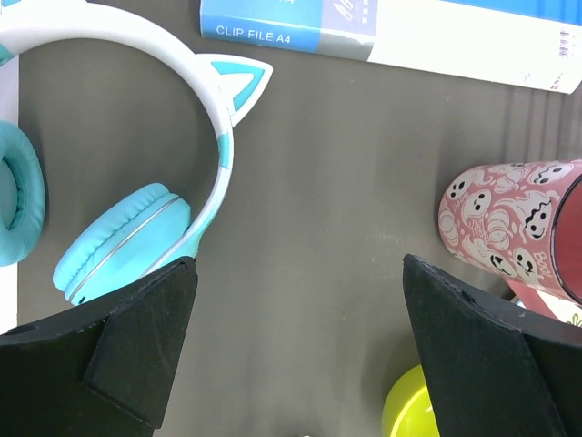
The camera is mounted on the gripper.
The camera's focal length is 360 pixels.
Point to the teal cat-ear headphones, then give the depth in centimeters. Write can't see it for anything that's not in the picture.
[136, 237], 19.6 cm
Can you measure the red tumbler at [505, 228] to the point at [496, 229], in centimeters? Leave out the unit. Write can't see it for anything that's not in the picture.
0.8
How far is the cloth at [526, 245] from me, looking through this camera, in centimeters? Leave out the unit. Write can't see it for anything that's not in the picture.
can't see it
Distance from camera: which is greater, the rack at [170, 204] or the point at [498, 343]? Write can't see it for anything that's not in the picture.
can't see it
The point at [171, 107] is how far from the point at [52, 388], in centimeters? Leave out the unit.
23.1
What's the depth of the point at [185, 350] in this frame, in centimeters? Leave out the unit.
28.1
